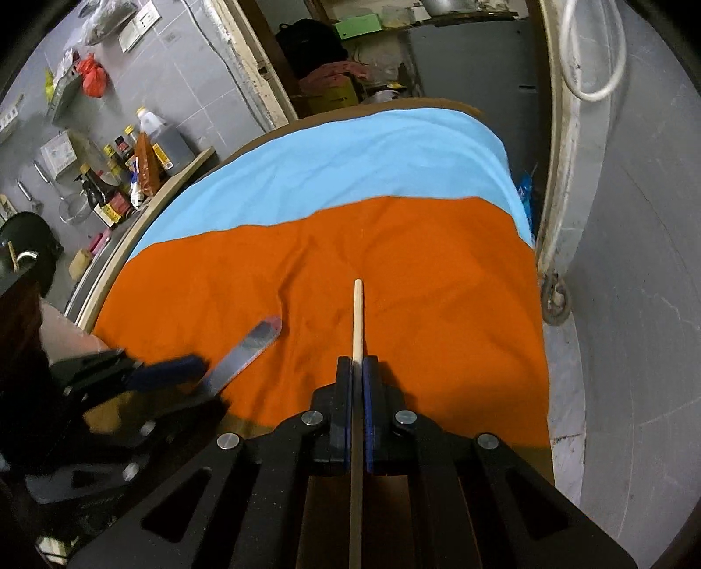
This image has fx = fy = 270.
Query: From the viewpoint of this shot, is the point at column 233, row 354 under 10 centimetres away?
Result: no
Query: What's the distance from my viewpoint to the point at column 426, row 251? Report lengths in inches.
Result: The camera is 5.8 inches from the point at column 426, row 251.
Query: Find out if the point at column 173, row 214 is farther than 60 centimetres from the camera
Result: no
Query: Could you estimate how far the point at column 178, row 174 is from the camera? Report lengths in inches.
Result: Roughly 22.6 inches.
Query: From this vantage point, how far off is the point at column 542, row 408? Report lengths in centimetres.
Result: Around 9.2 centimetres.
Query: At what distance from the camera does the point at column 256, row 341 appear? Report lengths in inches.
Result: That's 6.0 inches.
